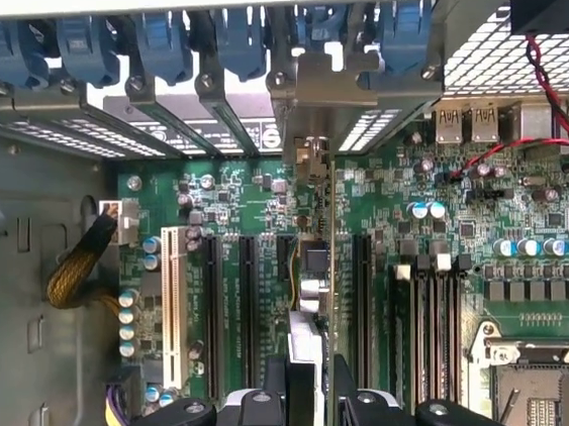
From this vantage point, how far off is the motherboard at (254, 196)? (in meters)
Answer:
0.22 m, roughly.
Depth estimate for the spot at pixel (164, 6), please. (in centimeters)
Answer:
That's 7 cm.
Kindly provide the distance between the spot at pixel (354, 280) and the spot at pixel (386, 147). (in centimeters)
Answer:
Best guess: 7 cm.
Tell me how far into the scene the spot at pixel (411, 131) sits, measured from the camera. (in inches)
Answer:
Approximately 8 in.
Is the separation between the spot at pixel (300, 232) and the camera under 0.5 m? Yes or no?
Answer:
yes
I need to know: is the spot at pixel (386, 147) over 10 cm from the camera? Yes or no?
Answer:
yes
